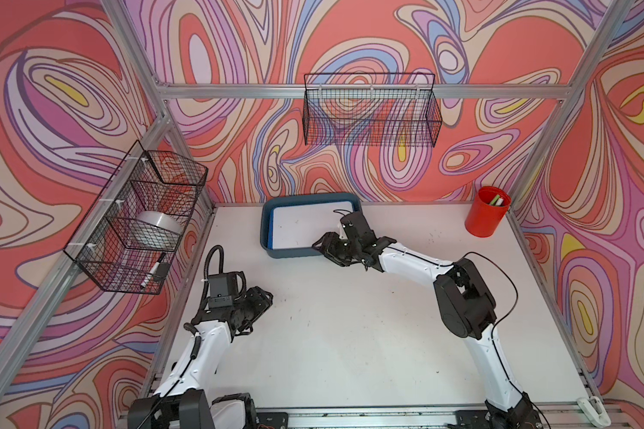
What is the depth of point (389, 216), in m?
1.218
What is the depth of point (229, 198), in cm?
124.6
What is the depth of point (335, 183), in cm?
119.7
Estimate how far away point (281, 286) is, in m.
1.061
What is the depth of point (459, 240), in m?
1.121
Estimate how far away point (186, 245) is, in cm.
110.2
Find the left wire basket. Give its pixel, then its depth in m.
(131, 232), 0.716 m
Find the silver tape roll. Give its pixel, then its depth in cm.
(163, 228), 70.8 cm
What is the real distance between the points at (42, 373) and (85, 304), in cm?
14.4
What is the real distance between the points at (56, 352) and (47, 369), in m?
0.030
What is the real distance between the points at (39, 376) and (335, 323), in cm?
62.8
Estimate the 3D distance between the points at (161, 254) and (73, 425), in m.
0.378
